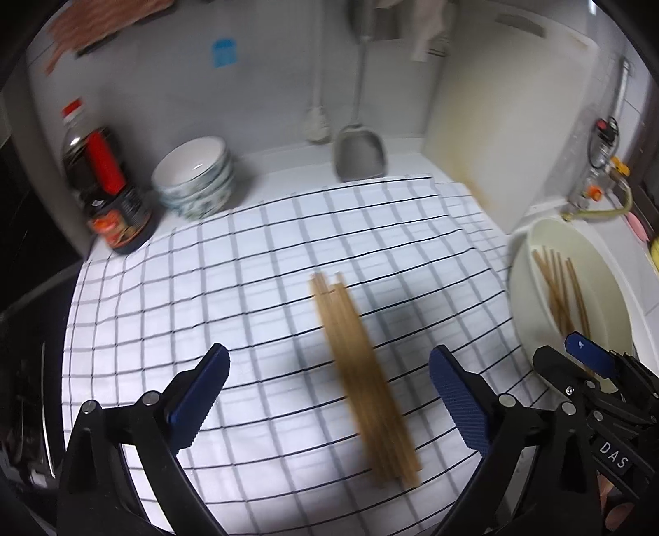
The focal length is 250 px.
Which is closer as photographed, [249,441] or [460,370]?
[460,370]

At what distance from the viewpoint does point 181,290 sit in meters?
0.278

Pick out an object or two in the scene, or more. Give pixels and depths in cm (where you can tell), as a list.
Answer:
- white checked cloth [246, 288]: 28.6 cm
- hose [604, 214]
- cream basin [519, 280]: 25.7 cm
- grey spatula [358, 152]: 35.6 cm
- dark sauce bottle [103, 193]
- white cutting board [494, 123]: 29.6 cm

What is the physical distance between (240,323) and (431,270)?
24.2 cm

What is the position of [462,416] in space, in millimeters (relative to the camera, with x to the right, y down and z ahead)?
(49, 52, 73)

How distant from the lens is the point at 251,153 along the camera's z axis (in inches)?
15.40

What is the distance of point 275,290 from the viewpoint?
286 mm

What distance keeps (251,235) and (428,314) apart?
244mm

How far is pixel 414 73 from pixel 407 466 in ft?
1.904

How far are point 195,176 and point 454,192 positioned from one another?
1.345 feet

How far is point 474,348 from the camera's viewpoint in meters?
0.250

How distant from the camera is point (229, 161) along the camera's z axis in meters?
0.311

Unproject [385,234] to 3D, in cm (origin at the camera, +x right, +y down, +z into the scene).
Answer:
(7.9, -5.7, 34.2)

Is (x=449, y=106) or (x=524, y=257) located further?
(x=449, y=106)

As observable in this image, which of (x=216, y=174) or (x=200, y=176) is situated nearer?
(x=200, y=176)

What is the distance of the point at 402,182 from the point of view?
0.377 m

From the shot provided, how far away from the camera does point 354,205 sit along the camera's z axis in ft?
1.179

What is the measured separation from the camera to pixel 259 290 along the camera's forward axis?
28.5 cm
